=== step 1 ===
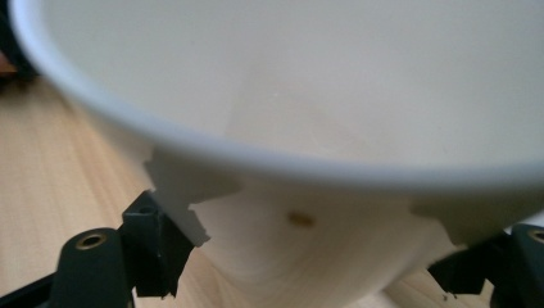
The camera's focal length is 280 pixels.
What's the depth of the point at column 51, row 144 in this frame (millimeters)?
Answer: 246 mm
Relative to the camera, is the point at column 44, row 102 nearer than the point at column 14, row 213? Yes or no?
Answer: no
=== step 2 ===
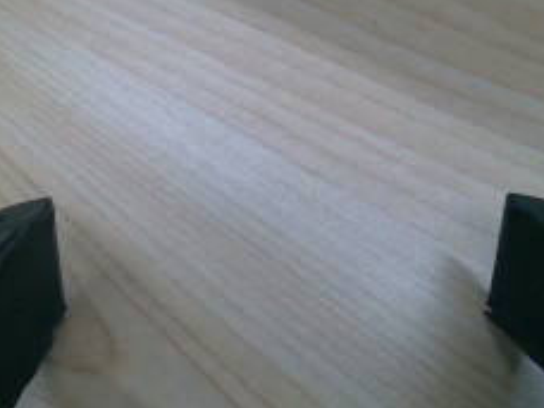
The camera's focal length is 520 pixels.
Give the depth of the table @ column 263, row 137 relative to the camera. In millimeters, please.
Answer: 117 mm
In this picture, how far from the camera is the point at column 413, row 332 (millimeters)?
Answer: 100 mm
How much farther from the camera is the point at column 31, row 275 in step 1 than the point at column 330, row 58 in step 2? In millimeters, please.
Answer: 47 mm
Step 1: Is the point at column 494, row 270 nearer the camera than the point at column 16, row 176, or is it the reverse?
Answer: the point at column 494, row 270
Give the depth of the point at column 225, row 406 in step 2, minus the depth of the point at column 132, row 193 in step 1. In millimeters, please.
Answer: -126 mm
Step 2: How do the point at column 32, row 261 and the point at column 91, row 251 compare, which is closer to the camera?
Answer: the point at column 32, row 261
